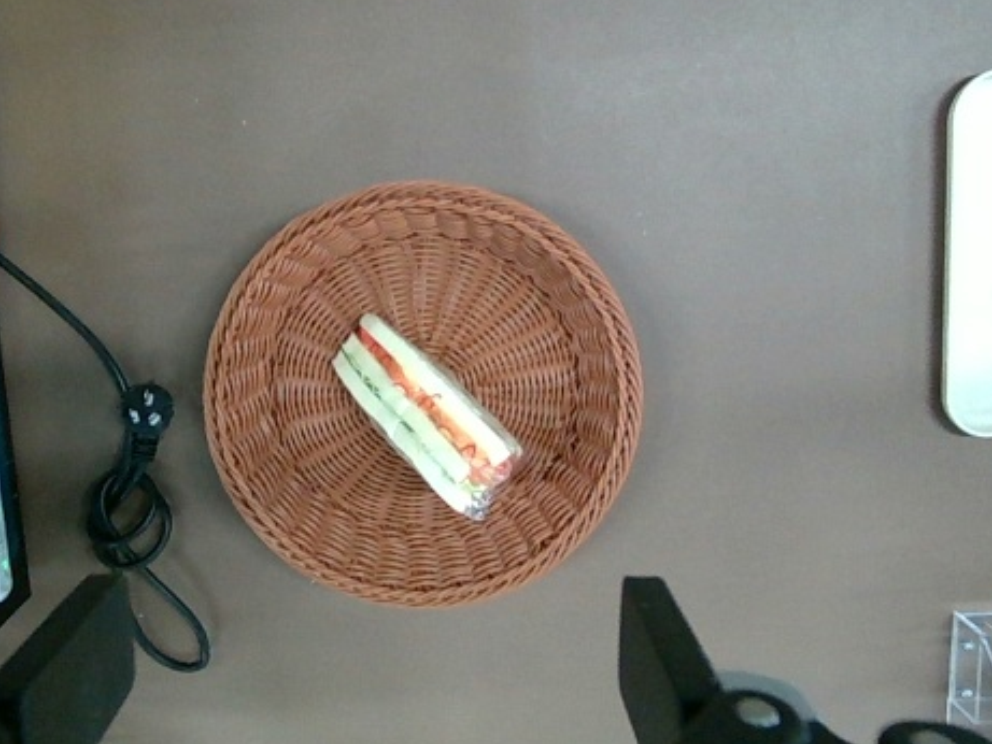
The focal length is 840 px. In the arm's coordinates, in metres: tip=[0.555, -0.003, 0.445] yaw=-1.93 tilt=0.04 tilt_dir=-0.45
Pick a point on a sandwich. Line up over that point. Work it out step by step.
Sandwich: at (424, 416)
Where the gripper would land: (422, 317)
Error right in the image ≈ 0.002 m
Error up in the image ≈ -0.051 m
Image right, in the arm's axes = (cos(yaw), sin(yaw)) = (cos(-1.93), sin(-1.93)) = (-0.352, -0.936)
Image up, in the arm's axes = (-sin(yaw), cos(yaw)) = (0.936, -0.352)
Move = error right × image right + error up × image up = 0.002 × (-0.352, -0.936) + (-0.051) × (0.936, -0.352) = (-0.048, 0.016) m
Goal = tip + move = (0.555, -0.003) + (-0.048, 0.016) = (0.507, 0.013) m
Distance to move = √((-0.048)² + 0.016²) = 0.051 m
Lined up before moving (within 0.02 m)? 0.051 ≥ 0.02, so no
